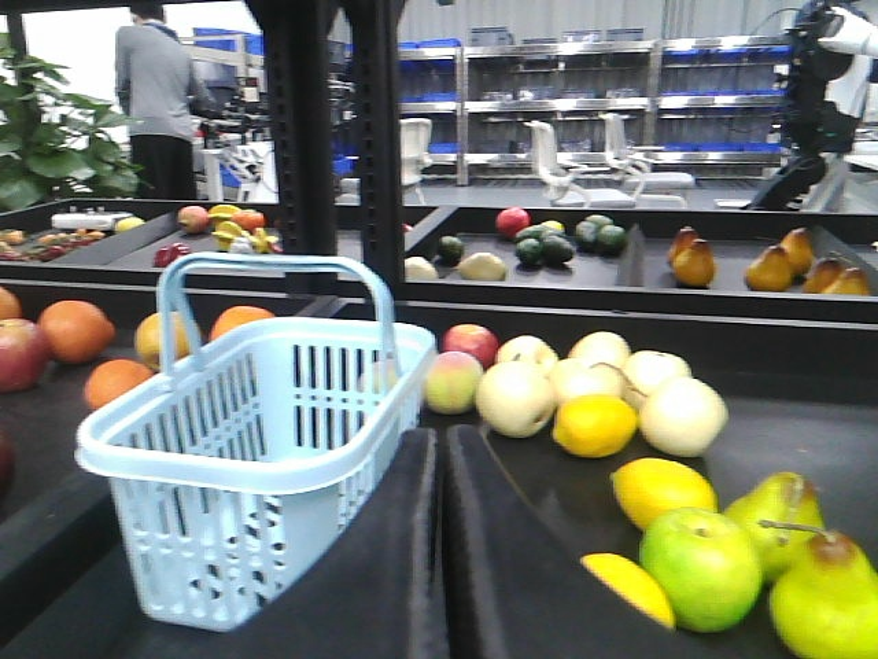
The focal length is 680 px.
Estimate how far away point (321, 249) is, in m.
1.087
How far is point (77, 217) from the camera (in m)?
1.864
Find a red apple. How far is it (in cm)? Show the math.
Location: (25, 350)
Edges: (25, 319), (25, 387)
Size in the image = 387 - 319 = 68 px
True size ~ 9.0 cm
Distance from the camera = focal length * true size / size in the image = 680 * 9.0 / 68 = 90.0 cm
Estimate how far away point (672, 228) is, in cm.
167.3
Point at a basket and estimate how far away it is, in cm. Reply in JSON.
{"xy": [257, 422], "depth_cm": 67.3}
